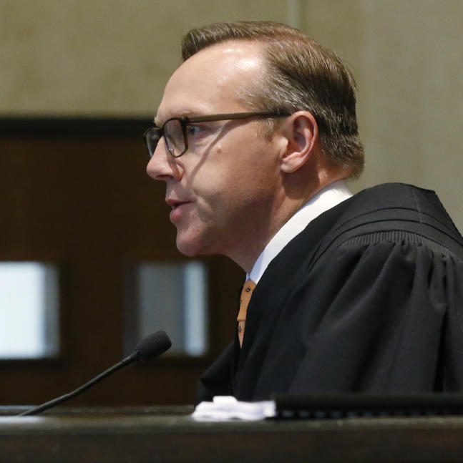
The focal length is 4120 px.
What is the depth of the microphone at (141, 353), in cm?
391.7
